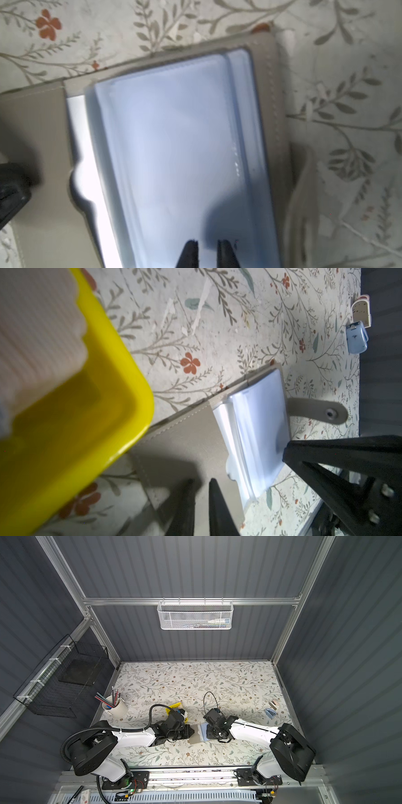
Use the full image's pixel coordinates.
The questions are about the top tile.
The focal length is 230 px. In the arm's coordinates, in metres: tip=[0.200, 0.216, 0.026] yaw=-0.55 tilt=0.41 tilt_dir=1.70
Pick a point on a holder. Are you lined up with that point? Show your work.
Holder: pixel (41, 141)
Going straight down, the gripper lands at: (209, 243)
Offset right in the image ≈ -0.093 m
Offset up in the image ≈ 0.037 m
Image right, in the arm's axes = (cos(yaw), sin(yaw)) = (cos(-0.55), sin(-0.55)) = (0.853, -0.523)
Image up, in the arm's axes = (-sin(yaw), cos(yaw)) = (0.523, 0.853)
Move = offset right × image right + offset up × image up = -0.093 × (0.853, -0.523) + 0.037 × (0.523, 0.853) = (-0.060, 0.080) m
Target = tip + move = (0.200, 0.216) + (-0.060, 0.080) = (0.140, 0.296) m
Distance to move = √((-0.060)² + 0.080²) = 0.100 m
Lined up (within 0.02 m)? 0.100 ≥ 0.02, so no
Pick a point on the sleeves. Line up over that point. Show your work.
Sleeves: pixel (176, 153)
Going straight down, the gripper lands at: (209, 243)
Offset right in the image ≈ -0.014 m
Offset up in the image ≈ 0.037 m
Image right, in the arm's axes = (cos(yaw), sin(yaw)) = (cos(-0.55), sin(-0.55)) = (0.853, -0.523)
Image up, in the arm's axes = (-sin(yaw), cos(yaw)) = (0.523, 0.853)
Move = offset right × image right + offset up × image up = -0.014 × (0.853, -0.523) + 0.037 × (0.523, 0.853) = (0.007, 0.039) m
Target = tip + move = (0.200, 0.216) + (0.007, 0.039) = (0.207, 0.255) m
Distance to move = √(0.007² + 0.039²) = 0.040 m
Lined up before moving (within 0.02 m)? 0.040 ≥ 0.02, so no
